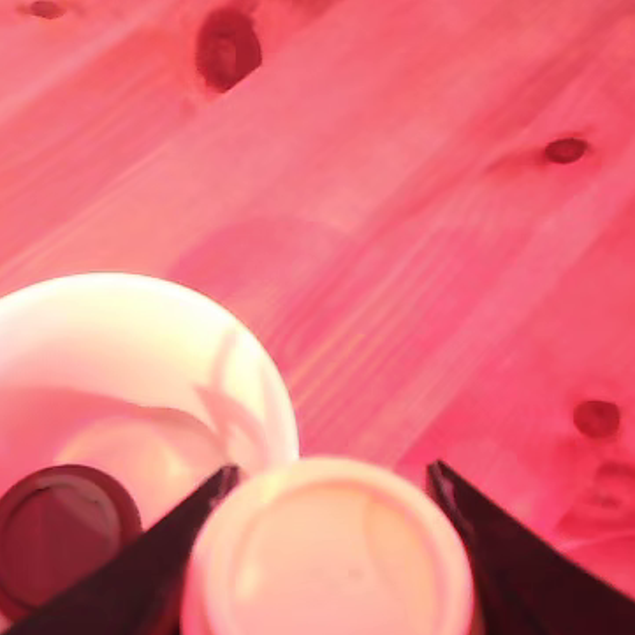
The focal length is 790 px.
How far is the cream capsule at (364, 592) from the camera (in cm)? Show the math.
Actual size ≈ 3.1 cm
Opposite edges: (185, 592), (475, 592)
Apparent size = 475 − 185 = 290 px
Distance = focal length × actual size / apparent size = 790 × 3.1 / 290 = 8.4 cm
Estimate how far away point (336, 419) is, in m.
0.245
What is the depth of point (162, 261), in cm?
26.6
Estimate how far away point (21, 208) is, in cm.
27.2
